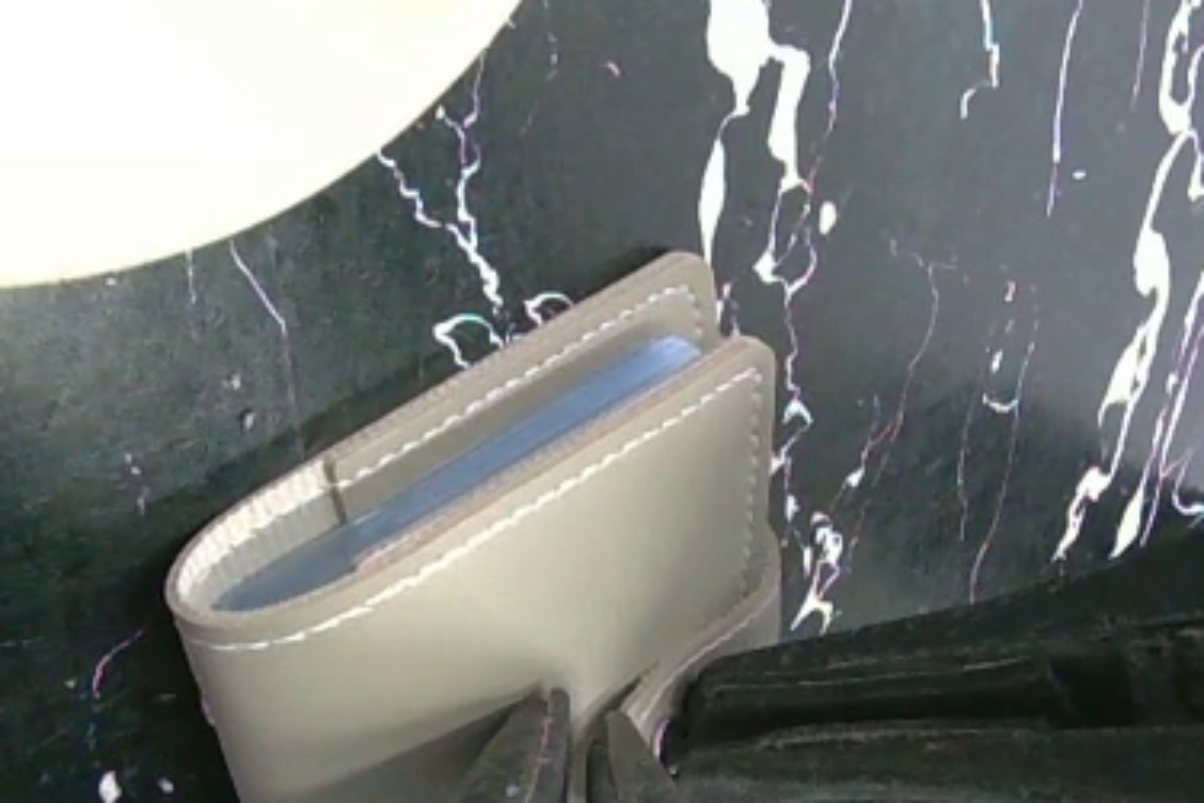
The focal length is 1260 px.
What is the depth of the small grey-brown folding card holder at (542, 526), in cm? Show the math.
Physical size ≈ 7.0 cm
Edges: (219, 732), (771, 433)
Size in the image = √((771 - 219)² + (732 - 433)²) = 628 px
Distance from the camera = focal length · physical size / size in the image = 1260 · 7.0 / 628 = 14.0 cm
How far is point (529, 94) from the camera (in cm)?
12.9
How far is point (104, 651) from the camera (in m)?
0.12
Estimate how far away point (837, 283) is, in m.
0.18
